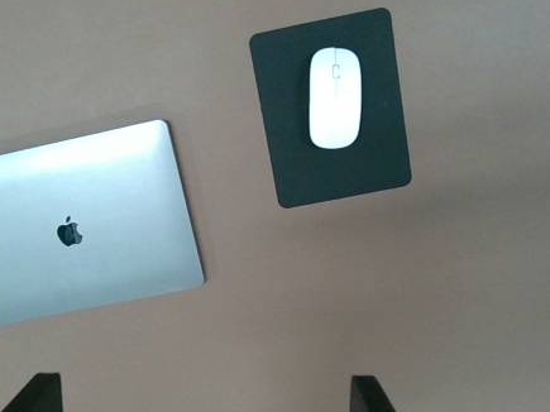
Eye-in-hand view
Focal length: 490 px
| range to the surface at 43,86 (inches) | 22.1 |
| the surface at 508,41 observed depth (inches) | 23.1 |
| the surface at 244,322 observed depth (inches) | 24.9 |
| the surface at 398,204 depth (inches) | 24.3 |
